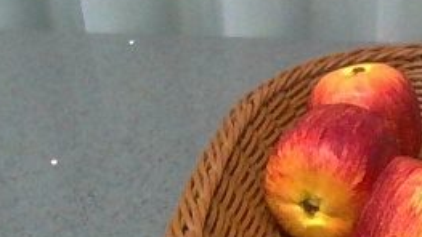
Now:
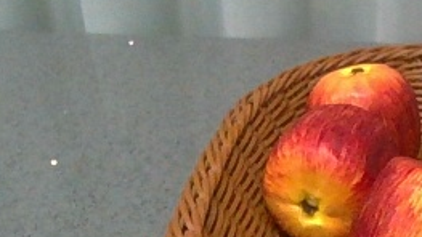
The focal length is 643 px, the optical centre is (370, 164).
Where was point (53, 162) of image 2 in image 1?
[53, 161]
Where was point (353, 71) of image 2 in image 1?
[354, 70]
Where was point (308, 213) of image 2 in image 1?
[309, 213]
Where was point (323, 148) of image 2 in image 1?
[324, 147]
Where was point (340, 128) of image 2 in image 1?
[342, 128]
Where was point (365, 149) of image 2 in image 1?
[366, 149]
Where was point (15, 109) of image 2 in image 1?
[15, 109]
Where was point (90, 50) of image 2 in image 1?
[91, 49]
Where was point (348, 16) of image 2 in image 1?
[349, 16]
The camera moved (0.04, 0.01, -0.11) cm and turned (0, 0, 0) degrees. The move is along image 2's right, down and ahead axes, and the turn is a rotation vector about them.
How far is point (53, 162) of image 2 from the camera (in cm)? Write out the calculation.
Match in image 1: (53, 161)
Lens distortion: small
Corrected for the turn = (53, 161) rotated by (0, 0, 0) degrees = (53, 161)
Parallax in y = 161 - 162 = -1 px, too small to triangulate
Depth ≈ 44.0 cm
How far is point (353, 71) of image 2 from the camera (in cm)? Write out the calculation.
Match in image 1: (354, 70)
Lens distortion: small
Corrected for the turn = (354, 70) rotated by (0, 0, 0) degrees = (354, 70)
Parallax in x = 354 - 353 = 1 px, too small to triangulate
Depth ≈ 38.0 cm
